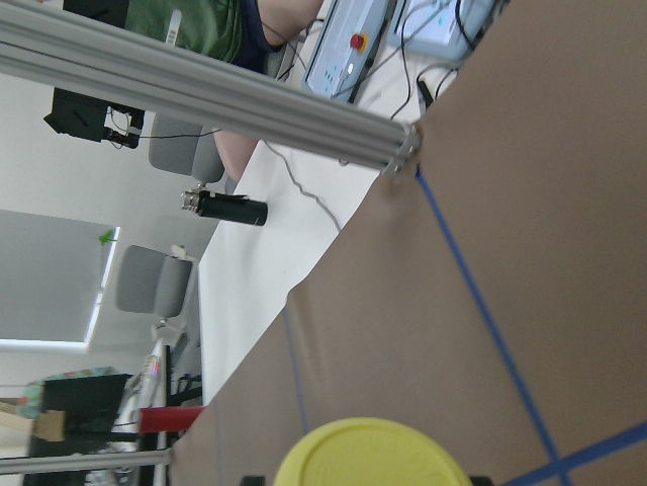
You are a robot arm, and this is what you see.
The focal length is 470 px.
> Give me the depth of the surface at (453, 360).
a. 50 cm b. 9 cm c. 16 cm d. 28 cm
a. 50 cm
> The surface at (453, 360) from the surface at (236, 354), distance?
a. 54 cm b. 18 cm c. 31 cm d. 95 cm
d. 95 cm
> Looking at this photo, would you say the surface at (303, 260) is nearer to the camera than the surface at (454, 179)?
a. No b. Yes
a. No
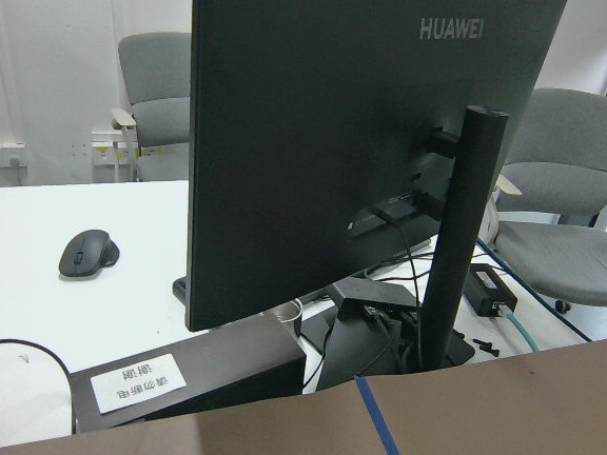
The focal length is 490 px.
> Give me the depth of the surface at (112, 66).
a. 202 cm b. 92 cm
a. 202 cm
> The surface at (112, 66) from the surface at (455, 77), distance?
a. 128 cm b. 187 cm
b. 187 cm
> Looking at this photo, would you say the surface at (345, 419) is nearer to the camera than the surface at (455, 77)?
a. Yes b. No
a. Yes
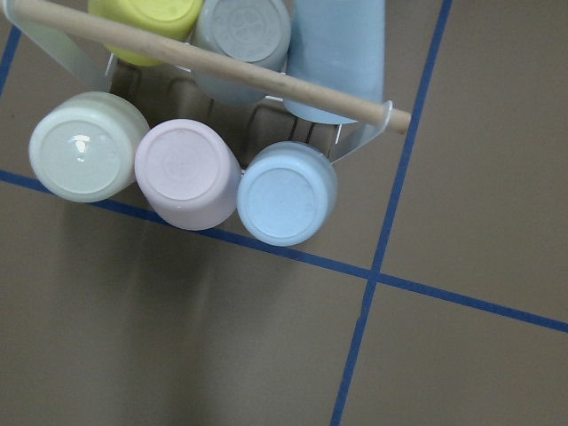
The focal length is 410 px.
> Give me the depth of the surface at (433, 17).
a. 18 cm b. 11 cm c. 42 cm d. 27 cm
c. 42 cm
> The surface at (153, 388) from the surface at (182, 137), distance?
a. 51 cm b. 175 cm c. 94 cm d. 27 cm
d. 27 cm
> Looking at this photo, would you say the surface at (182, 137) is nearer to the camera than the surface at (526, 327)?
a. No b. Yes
b. Yes
